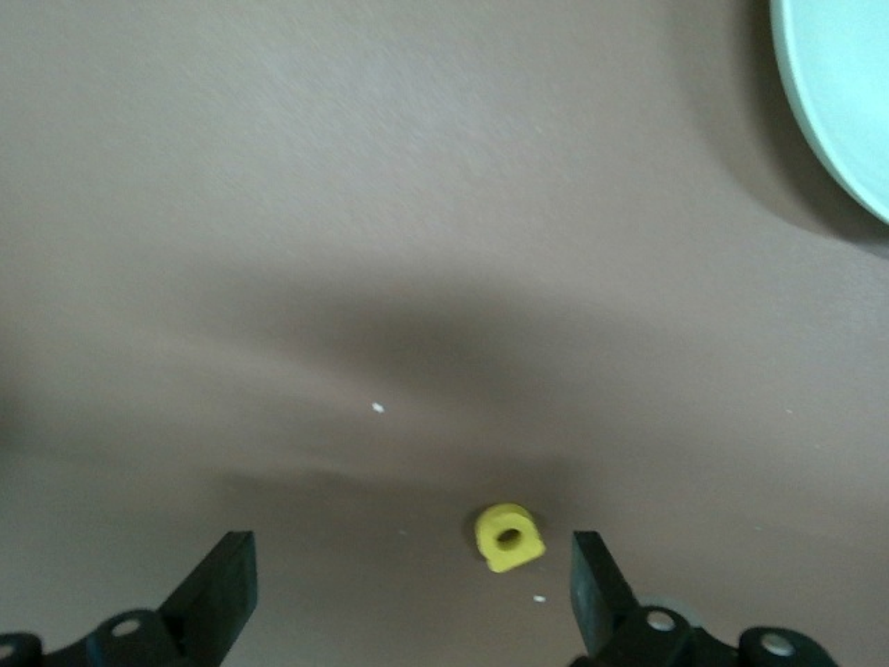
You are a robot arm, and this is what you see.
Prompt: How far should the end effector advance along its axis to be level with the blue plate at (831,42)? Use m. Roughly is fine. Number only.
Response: 0.03

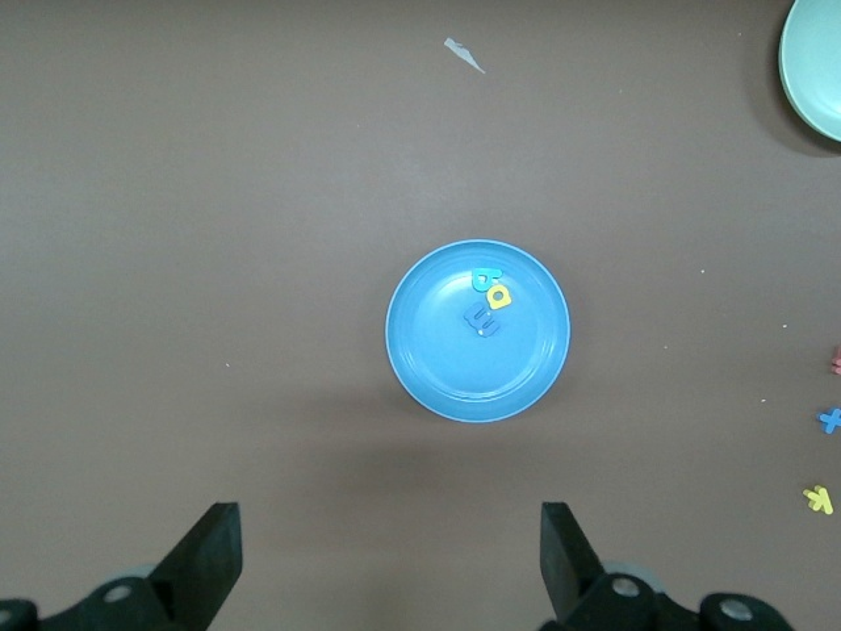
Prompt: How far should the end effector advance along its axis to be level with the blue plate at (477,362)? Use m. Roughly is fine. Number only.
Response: 0.40

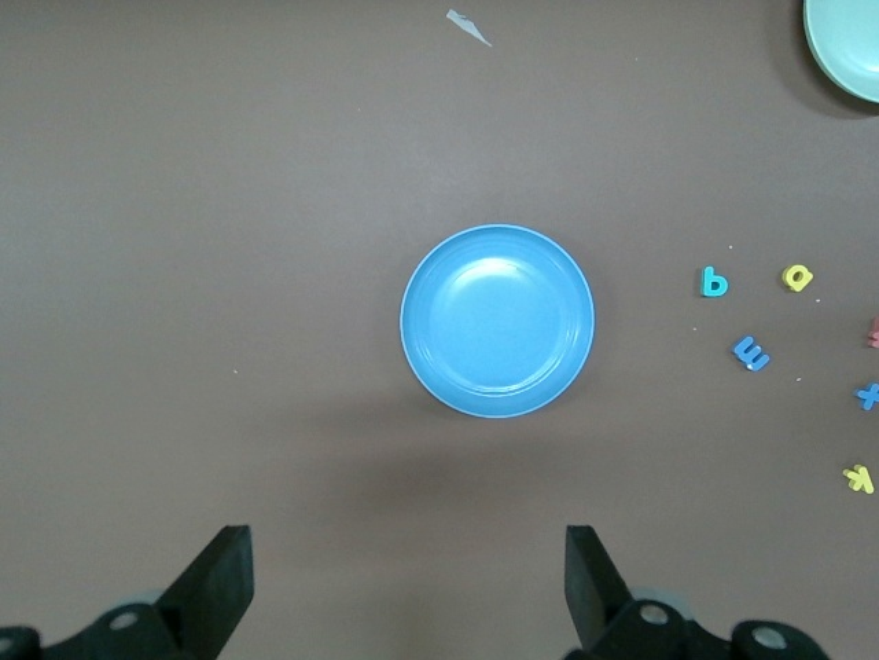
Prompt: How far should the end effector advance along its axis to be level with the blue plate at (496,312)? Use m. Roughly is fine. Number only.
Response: 0.40

